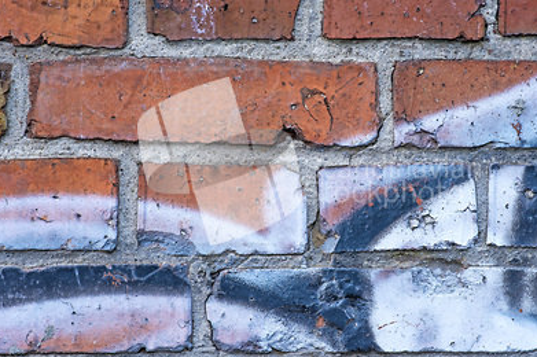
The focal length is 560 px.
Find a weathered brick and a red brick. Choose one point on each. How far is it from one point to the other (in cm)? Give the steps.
Weathered brick: at (385, 309), depth ≈ 39.2 cm
Red brick: at (252, 88), depth ≈ 38.1 cm
Gap in the image plane ≈ 17.9 cm
Depth gap = 39.2 − 38.1 = 1.1 cm
Total distance = √(gap in the image plane² + depth gap²) = √(17.9² + 1.1²) = 17.9 cm
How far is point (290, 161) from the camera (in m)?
0.384
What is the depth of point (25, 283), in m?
0.389
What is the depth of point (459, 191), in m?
0.386
